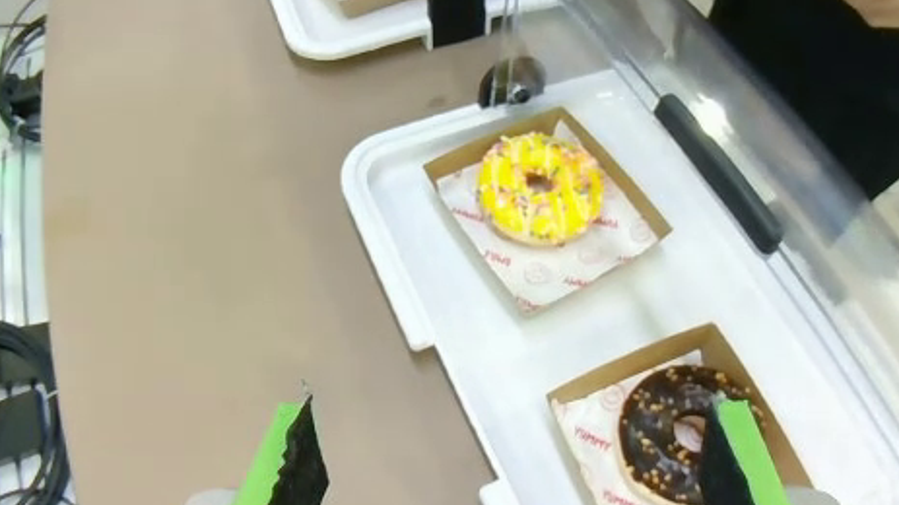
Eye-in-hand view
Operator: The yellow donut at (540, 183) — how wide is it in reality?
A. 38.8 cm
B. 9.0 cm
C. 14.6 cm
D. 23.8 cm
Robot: B. 9.0 cm
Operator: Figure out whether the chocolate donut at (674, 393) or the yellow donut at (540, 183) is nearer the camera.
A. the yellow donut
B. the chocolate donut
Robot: B. the chocolate donut
